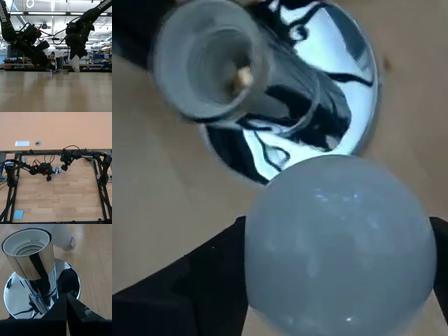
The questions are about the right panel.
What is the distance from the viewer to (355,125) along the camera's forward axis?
167mm

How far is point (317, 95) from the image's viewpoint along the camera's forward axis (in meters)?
0.146

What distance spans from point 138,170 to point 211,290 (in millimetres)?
182

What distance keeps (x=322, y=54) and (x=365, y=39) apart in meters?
0.025

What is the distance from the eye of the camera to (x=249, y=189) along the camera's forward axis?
198mm

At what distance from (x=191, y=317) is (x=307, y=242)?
0.033 metres

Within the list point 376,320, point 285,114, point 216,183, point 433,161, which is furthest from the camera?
point 216,183

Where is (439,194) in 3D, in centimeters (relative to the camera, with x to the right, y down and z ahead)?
(8.1, 1.3, 15.7)

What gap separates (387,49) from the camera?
6.53 inches

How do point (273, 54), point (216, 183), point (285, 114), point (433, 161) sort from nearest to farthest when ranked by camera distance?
point (273, 54) → point (285, 114) → point (433, 161) → point (216, 183)

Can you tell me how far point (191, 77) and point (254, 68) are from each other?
25 millimetres

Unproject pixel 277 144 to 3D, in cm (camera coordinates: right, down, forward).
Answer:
(-0.1, -1.3, 18.2)

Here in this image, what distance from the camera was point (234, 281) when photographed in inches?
3.20

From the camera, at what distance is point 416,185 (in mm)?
162

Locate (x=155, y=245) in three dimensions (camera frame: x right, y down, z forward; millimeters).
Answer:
(-84, 52, 225)

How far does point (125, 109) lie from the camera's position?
0.232 meters

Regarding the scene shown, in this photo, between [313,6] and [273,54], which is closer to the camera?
[273,54]

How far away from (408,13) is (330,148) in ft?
0.264

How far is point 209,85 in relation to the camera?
0.116m

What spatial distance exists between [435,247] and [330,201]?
3.4 cm

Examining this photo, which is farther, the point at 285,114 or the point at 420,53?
the point at 420,53

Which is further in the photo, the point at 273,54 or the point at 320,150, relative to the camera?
the point at 320,150

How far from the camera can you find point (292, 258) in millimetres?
83
